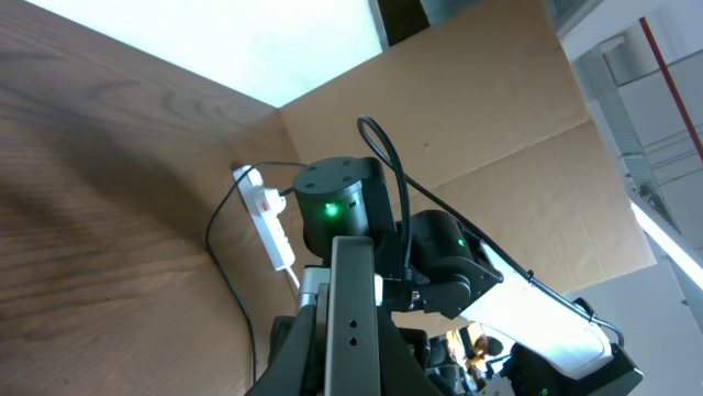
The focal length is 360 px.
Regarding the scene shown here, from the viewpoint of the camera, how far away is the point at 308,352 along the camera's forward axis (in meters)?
0.069

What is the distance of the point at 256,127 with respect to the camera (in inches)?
35.56

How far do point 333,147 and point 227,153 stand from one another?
0.436 m

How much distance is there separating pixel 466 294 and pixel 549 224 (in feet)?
2.611

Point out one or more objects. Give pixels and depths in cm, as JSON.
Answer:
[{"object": "cardboard wall", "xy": [494, 143], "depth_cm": 96.7}, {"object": "socket", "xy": [269, 215], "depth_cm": 68.1}]

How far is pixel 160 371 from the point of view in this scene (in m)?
0.366

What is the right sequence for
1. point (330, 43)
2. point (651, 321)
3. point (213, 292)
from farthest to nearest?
point (651, 321) → point (330, 43) → point (213, 292)

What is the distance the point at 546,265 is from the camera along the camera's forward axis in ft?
3.144

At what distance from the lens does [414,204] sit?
3.319ft

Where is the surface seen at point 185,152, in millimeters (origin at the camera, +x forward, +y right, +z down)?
(568, -270, -74)

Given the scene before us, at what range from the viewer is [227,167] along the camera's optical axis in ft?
2.224

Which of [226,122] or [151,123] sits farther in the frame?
[226,122]

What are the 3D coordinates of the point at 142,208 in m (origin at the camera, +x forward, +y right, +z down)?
(0.434, -0.260, 0.012)

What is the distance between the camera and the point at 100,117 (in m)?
0.431

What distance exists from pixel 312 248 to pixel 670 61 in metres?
3.344

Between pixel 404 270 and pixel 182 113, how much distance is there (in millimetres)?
512

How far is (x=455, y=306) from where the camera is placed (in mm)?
292
